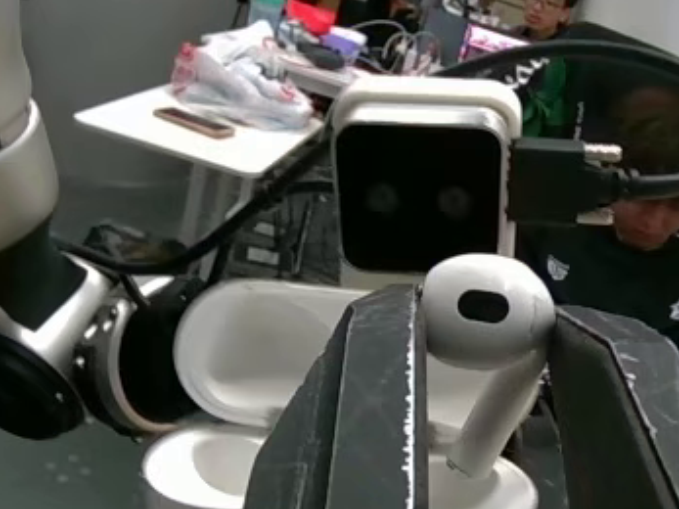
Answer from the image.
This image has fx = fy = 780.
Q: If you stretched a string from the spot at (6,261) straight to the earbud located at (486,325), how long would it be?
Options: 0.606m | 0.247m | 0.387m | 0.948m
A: 0.247m
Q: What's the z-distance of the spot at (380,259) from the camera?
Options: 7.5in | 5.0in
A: 7.5in
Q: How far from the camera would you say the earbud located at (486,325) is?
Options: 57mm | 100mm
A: 100mm
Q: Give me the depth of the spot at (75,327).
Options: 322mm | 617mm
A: 322mm
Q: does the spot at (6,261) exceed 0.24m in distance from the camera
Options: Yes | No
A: Yes
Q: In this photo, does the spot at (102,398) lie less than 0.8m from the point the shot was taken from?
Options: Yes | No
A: Yes
